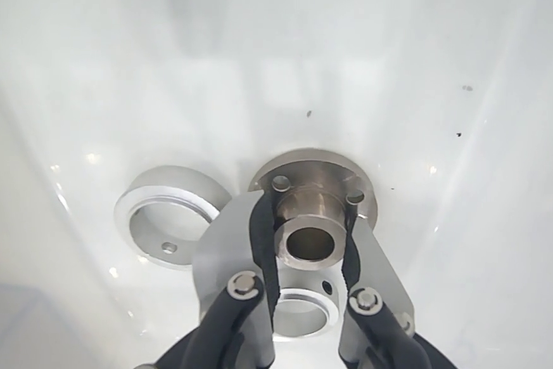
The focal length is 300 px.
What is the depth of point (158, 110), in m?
0.107
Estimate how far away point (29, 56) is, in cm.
9.5
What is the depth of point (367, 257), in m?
0.105
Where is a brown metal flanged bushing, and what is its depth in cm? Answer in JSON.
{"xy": [311, 183], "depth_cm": 12.2}
